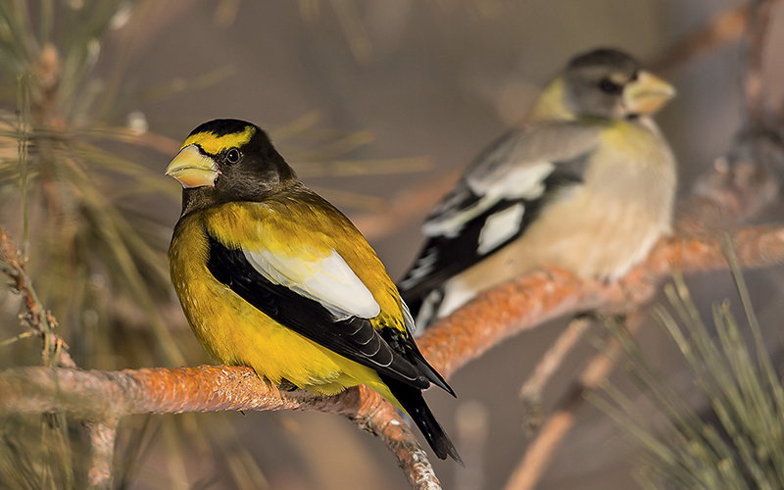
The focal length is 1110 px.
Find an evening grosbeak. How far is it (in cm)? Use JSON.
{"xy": [287, 278], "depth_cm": 38.7}
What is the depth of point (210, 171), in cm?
42.1
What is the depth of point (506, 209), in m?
0.59
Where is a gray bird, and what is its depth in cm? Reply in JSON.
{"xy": [556, 190], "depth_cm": 58.6}
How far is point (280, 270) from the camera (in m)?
0.39
